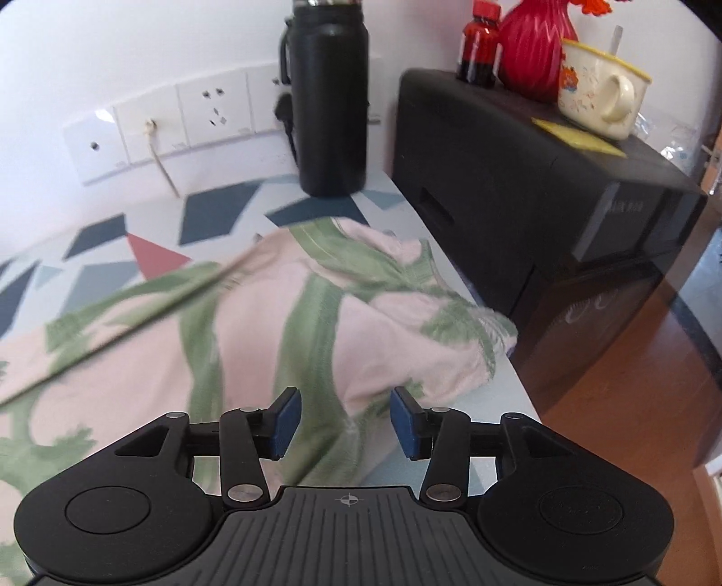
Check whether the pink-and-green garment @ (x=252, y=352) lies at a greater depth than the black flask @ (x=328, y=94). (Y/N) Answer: N
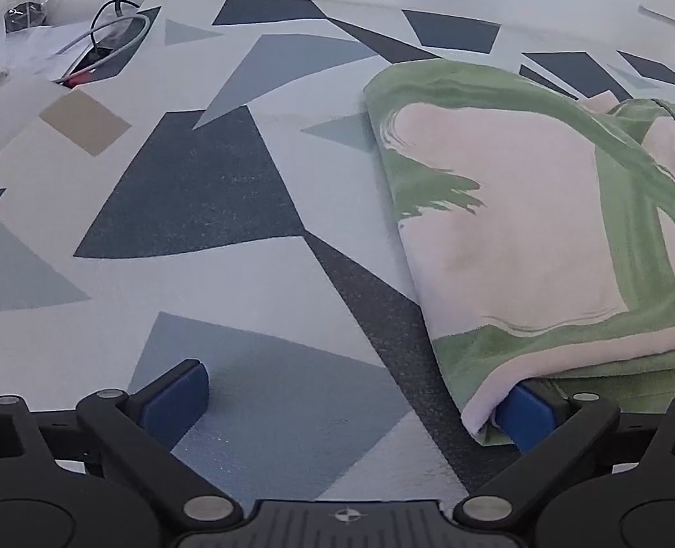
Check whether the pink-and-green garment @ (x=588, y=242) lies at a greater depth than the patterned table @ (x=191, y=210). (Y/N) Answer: N
